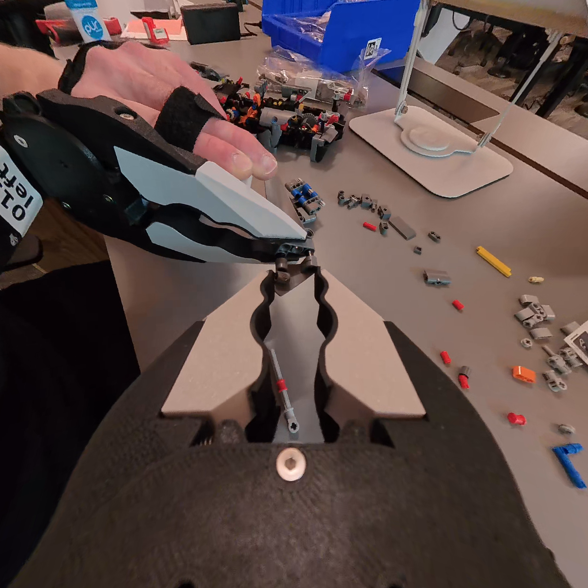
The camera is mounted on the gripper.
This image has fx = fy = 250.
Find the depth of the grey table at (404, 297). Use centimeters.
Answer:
24.4 centimeters.
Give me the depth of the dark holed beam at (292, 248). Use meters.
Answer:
0.145 meters.
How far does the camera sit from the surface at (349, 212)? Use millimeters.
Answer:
304 millimeters.
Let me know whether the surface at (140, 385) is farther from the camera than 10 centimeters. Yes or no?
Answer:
No.
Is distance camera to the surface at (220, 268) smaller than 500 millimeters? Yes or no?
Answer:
Yes.
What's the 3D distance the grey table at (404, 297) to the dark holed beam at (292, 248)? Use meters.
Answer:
0.151 meters.
